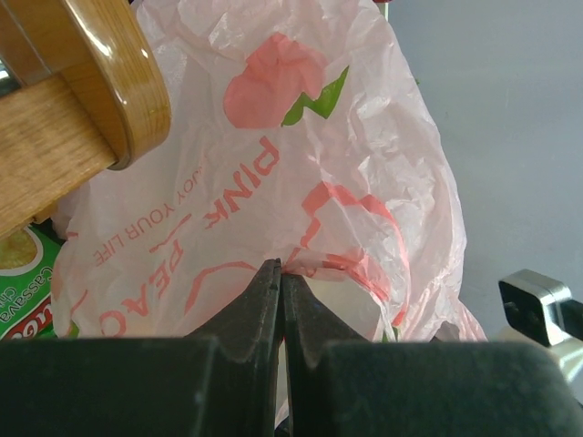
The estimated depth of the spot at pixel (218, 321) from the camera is 8.6 cm.
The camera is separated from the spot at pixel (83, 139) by 7.6 cm.
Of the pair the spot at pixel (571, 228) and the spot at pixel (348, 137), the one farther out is the spot at pixel (571, 228).
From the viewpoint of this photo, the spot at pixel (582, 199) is 52.1 cm away.
